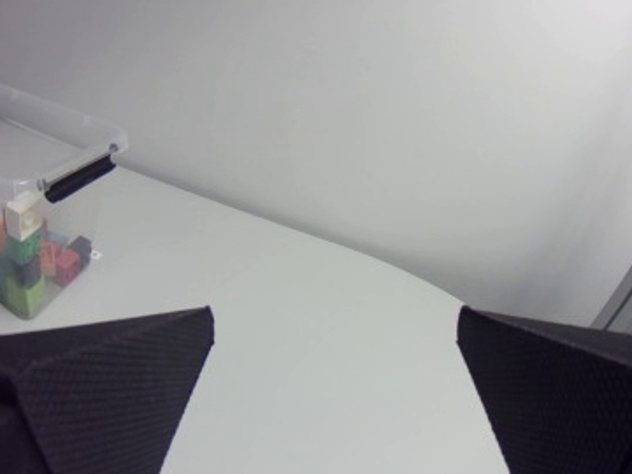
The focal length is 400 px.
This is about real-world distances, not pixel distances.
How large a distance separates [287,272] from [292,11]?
414mm

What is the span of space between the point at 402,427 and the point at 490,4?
0.631 m

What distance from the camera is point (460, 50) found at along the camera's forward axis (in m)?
0.567

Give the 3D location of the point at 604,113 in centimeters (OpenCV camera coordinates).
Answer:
(53.6, -22.5, 57.5)

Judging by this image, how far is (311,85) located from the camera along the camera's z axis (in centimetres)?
62.0

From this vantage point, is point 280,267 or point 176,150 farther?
point 176,150

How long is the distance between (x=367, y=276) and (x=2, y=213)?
542 mm

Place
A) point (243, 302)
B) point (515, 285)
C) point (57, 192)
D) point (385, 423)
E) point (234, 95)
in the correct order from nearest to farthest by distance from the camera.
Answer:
point (57, 192) < point (385, 423) < point (243, 302) < point (234, 95) < point (515, 285)

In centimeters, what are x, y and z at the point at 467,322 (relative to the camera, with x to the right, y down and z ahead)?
(4.3, 2.5, 10.6)

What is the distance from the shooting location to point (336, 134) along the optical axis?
2.148ft

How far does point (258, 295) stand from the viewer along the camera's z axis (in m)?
0.530

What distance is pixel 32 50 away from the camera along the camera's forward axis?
615 millimetres

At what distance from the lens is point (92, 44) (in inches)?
23.95

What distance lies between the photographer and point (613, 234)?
26.89 inches

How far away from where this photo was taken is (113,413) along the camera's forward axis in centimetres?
6.6

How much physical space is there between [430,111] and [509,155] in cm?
16.8

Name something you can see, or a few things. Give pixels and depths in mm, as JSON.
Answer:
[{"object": "container", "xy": [6, 183], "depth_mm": 238}]

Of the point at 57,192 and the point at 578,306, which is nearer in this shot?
the point at 57,192
